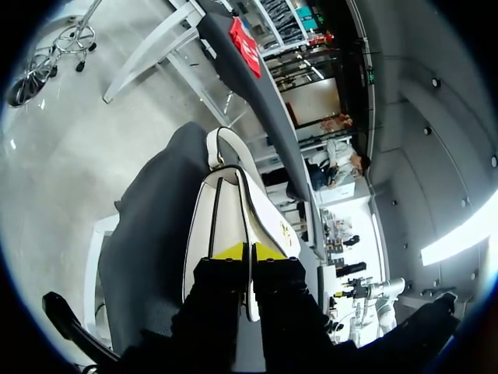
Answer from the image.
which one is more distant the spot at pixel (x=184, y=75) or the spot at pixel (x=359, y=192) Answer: The spot at pixel (x=359, y=192)
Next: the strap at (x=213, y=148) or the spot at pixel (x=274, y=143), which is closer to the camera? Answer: The strap at (x=213, y=148)
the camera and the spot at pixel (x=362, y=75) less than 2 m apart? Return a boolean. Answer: False
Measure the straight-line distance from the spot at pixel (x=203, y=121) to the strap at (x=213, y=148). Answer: 1.53 m
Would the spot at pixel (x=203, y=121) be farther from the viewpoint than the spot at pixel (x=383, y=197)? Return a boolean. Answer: False
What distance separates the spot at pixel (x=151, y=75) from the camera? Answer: 0.95 m
